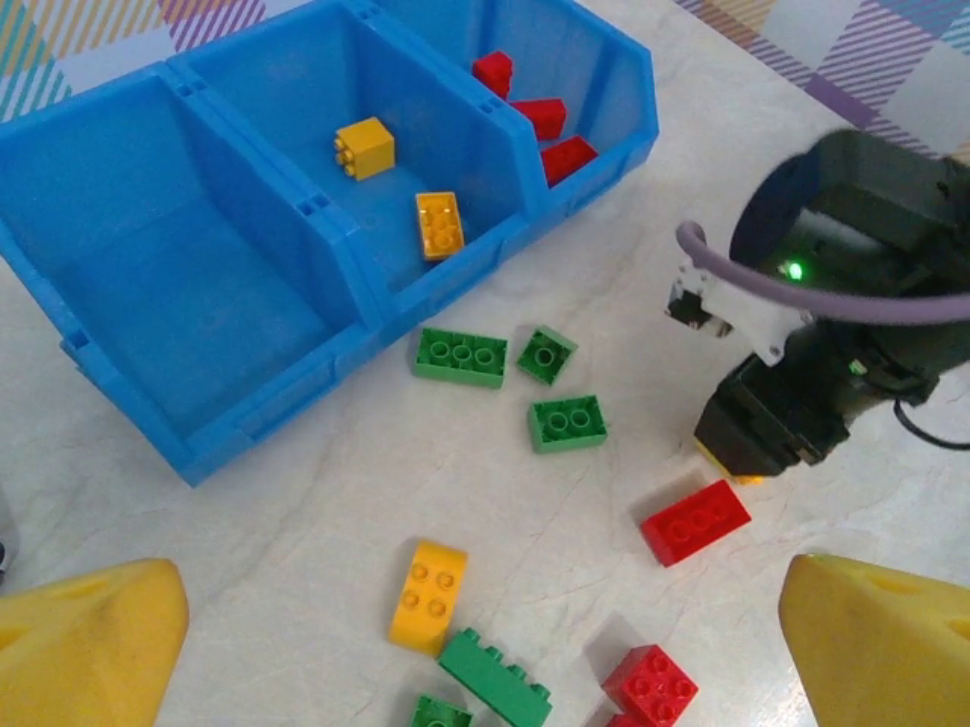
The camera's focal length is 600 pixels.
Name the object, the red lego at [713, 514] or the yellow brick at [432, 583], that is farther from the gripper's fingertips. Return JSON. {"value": "red lego"}
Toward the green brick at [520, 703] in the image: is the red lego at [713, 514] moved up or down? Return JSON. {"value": "down"}
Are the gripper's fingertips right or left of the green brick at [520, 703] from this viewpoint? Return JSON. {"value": "left"}
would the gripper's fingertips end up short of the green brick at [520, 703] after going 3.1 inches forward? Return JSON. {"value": true}
